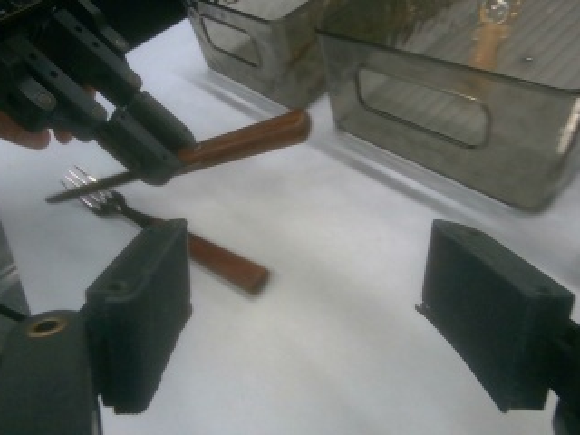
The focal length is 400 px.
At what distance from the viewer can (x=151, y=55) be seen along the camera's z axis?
462 millimetres

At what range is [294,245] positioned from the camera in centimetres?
23.6

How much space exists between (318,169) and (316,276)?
0.282 ft

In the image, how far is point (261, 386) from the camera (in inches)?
7.34

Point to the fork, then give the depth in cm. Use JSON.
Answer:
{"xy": [223, 263], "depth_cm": 22.8}

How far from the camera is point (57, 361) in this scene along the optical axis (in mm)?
55

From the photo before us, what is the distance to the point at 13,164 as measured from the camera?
37.5 centimetres

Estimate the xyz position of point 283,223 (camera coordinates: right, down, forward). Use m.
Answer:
(-0.004, 0.004, 0.249)

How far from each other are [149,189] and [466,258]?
0.262 m

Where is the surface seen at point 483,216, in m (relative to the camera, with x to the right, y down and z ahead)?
(0.105, 0.000, 0.220)

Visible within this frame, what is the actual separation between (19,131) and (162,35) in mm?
362

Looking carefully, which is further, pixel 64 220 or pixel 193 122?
pixel 193 122

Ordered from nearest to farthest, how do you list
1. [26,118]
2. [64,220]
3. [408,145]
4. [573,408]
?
[573,408]
[26,118]
[408,145]
[64,220]

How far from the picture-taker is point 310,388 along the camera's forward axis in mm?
181

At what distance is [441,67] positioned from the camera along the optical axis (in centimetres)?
19.1

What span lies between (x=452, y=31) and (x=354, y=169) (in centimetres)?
17.6

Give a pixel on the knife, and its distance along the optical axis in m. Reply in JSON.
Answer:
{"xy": [245, 140], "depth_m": 0.181}

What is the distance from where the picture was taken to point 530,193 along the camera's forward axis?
0.204 m

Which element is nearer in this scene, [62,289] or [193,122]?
[62,289]
